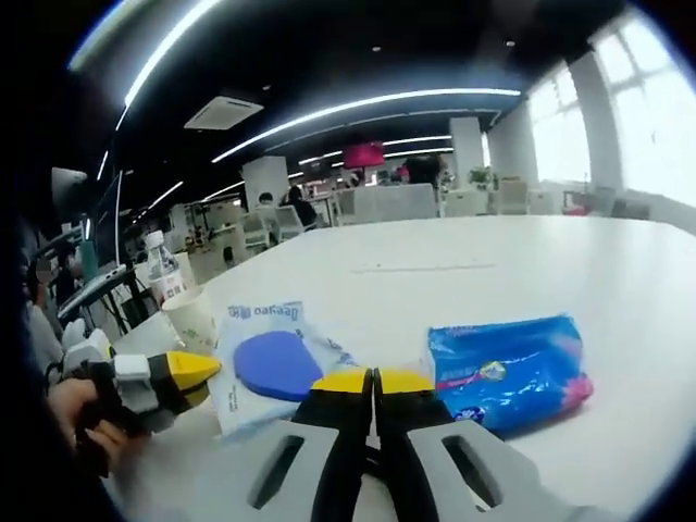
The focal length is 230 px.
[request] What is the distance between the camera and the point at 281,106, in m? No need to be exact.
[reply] 2.90 m.
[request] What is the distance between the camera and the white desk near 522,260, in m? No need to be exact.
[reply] 0.40 m.
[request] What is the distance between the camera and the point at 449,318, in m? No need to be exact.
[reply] 0.27 m.
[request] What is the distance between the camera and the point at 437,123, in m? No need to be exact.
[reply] 4.63 m.
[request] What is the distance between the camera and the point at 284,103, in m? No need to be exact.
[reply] 2.87 m.
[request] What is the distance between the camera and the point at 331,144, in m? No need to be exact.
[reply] 4.63 m.
